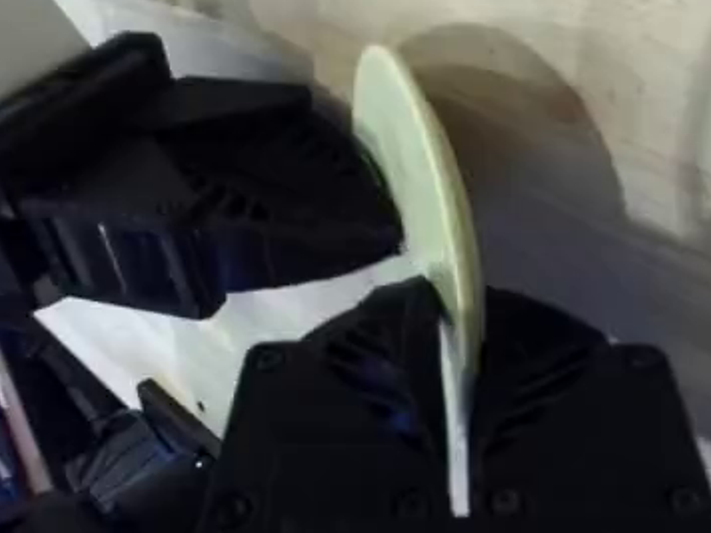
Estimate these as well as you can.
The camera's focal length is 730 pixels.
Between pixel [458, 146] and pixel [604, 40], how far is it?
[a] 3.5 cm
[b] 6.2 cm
[b] 6.2 cm
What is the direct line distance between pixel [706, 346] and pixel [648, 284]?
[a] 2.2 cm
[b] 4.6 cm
[a] 2.2 cm
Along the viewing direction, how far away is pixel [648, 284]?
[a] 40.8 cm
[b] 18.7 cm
[b] 18.7 cm
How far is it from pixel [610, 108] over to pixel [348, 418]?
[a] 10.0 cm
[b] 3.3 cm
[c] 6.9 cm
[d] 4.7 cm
[a] 10.0 cm
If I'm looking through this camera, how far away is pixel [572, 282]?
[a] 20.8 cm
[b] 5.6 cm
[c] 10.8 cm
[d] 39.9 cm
[a] 20.8 cm
